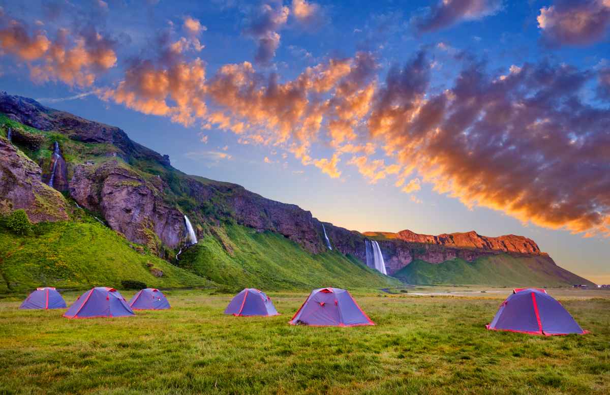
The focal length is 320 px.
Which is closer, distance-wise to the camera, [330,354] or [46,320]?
[330,354]

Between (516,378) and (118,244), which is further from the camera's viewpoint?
(118,244)

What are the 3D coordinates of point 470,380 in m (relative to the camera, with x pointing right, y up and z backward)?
(4.56, -5.01, -8.70)

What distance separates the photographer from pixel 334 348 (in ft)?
40.1

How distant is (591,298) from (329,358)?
220 feet

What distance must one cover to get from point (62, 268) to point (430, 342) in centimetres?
6565

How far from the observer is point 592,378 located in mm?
8984

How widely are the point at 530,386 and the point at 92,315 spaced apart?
82.8 ft

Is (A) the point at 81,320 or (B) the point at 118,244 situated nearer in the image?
(A) the point at 81,320

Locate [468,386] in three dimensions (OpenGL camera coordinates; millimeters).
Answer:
(4258, -4898, -8227)

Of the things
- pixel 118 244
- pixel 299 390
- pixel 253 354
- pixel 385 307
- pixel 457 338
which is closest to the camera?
pixel 299 390

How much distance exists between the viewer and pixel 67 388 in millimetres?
7891

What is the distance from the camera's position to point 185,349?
12.0m

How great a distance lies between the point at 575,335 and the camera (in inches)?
599

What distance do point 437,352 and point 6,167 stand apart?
90597 mm

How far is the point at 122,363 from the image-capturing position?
1012cm

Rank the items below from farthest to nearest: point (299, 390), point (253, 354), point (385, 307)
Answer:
point (385, 307) > point (253, 354) > point (299, 390)

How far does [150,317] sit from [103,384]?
16.2m

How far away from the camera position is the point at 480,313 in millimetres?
26609

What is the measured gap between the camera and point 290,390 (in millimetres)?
7797

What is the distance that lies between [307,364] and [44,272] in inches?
2497

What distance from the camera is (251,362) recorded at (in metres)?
10.2

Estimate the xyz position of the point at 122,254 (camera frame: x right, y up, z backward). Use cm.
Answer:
(-4200, -1312, -7300)
